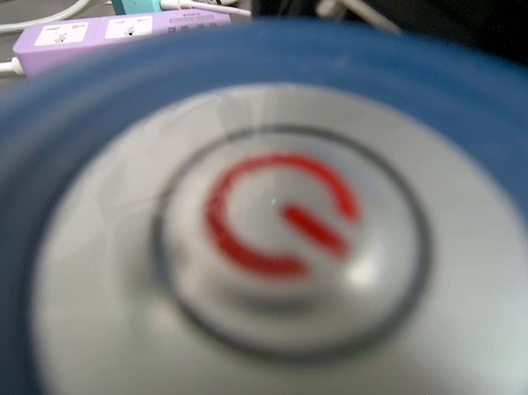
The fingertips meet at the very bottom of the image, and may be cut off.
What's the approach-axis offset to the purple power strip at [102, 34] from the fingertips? About 19.6 cm.
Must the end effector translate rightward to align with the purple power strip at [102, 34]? No.
